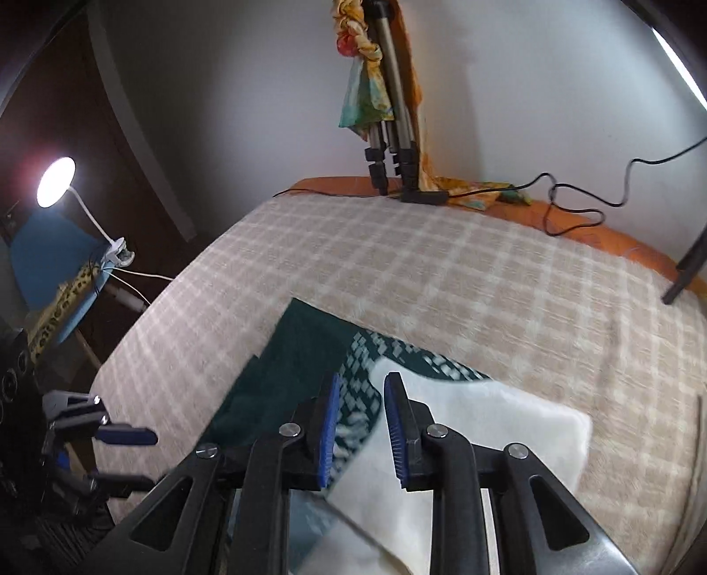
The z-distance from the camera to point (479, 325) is 20.3 cm.
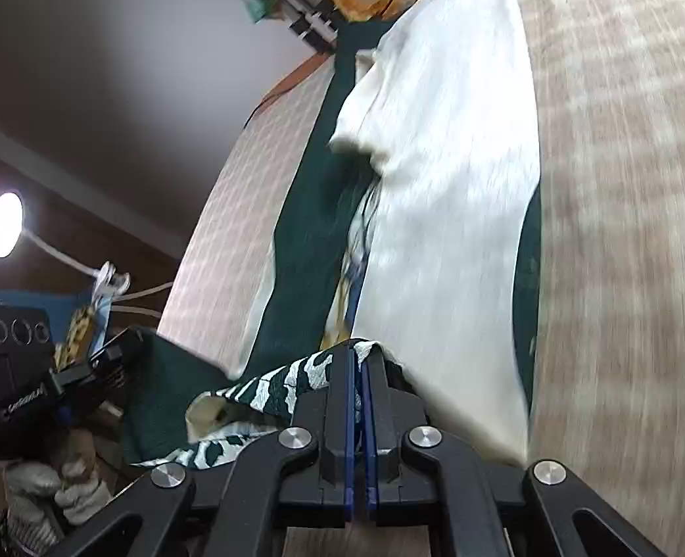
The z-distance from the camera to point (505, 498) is 6.6 cm.
